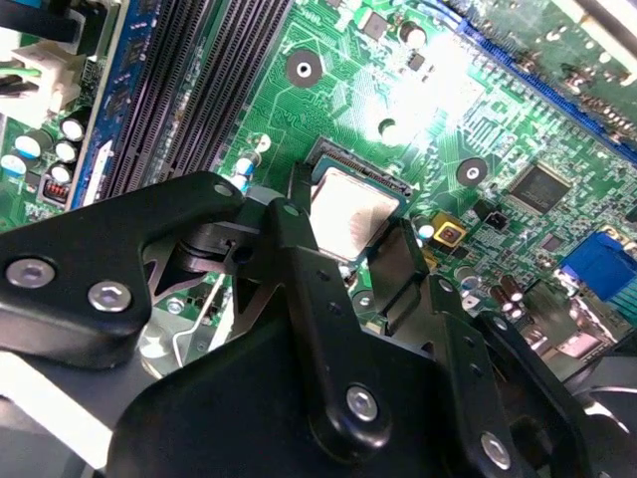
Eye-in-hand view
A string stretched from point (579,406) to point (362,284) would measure 3.8 inches.
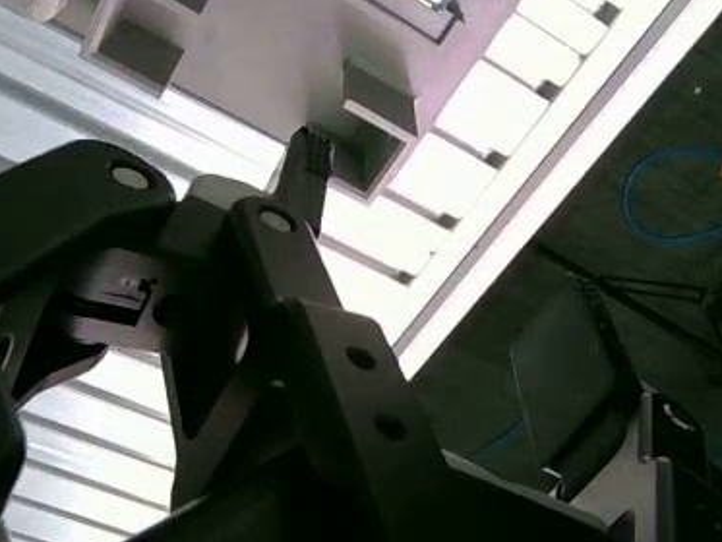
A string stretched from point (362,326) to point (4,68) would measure 11.9 inches.
